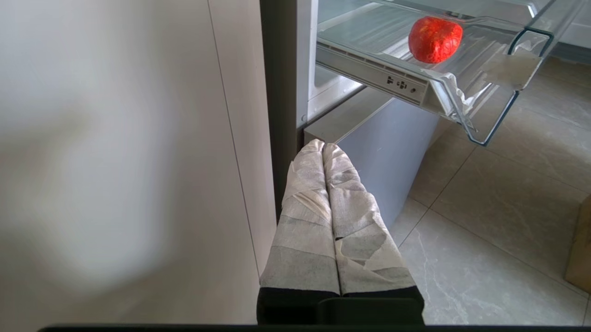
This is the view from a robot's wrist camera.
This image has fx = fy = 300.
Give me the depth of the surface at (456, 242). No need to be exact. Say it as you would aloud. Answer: one thousand two hundred twenty-one millimetres
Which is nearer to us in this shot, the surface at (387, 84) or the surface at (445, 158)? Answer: the surface at (387, 84)
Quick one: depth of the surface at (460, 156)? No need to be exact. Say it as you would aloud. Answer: one thousand five hundred fifty-nine millimetres
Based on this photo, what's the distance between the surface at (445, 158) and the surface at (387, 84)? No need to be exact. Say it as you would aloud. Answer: one thousand three hundred twelve millimetres
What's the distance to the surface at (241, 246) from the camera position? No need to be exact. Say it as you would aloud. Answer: five hundred fifty-five millimetres
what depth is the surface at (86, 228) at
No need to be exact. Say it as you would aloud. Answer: two hundred ninety-eight millimetres
